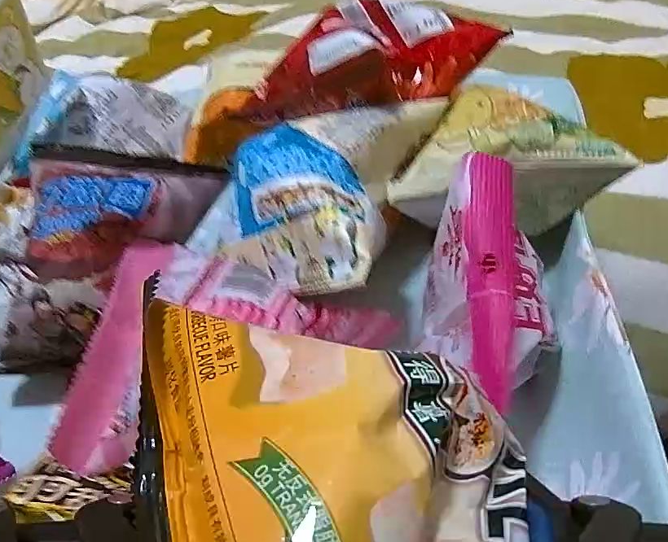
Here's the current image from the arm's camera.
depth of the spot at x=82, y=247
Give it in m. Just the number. 0.249
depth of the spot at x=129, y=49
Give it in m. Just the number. 0.941
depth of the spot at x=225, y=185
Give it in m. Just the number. 0.286
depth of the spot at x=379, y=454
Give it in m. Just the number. 0.103
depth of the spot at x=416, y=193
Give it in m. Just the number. 0.252
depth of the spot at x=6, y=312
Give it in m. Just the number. 0.278
